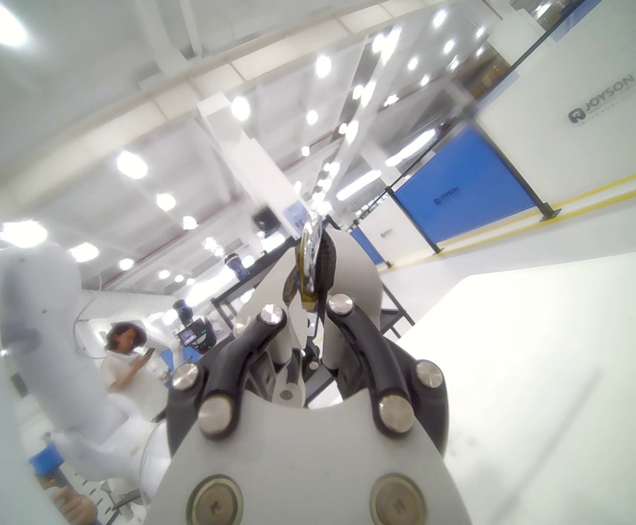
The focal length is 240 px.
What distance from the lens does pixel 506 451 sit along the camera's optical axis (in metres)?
0.24

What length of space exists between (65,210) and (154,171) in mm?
1608

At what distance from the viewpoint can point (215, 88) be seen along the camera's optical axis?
3819mm

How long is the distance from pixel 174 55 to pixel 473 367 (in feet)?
15.92

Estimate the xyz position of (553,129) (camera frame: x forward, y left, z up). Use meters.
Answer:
(1.597, -1.731, 0.891)

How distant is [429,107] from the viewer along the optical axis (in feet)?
21.32

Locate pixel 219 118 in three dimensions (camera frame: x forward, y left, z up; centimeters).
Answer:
(370.1, 150.4, 211.9)

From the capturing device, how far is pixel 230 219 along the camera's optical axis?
20.920 feet

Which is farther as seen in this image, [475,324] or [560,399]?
[475,324]

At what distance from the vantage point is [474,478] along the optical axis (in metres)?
0.24

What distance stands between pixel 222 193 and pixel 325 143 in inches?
119.89

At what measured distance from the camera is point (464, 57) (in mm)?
5908

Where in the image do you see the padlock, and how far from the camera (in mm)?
[308,260], 118 mm

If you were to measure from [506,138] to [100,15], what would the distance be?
458.6 cm

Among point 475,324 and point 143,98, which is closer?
point 475,324

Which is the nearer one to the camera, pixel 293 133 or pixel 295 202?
pixel 295 202

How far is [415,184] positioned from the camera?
3013 millimetres

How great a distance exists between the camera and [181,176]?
4825 mm
